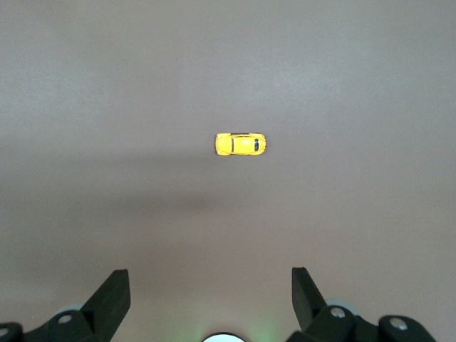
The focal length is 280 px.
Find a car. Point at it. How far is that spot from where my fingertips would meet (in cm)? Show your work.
Where the fingertips would meet: at (211, 272), depth ≈ 16.4 cm
Car: at (241, 144), depth ≈ 55.3 cm
Ahead = object depth − fingertip depth = 55.3 − 16.4 = 38.9 cm
Right of the fingertips ≈ 3.4 cm
Down from the fingertips ≈ -11.6 cm
Straight-line distance = √(ahead² + right² + down²) = √(38.9² + 3.4² + (-11.6)²) = 40.7 cm
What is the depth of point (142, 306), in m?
0.69
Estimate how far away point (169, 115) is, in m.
0.59
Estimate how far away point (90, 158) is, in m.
0.61
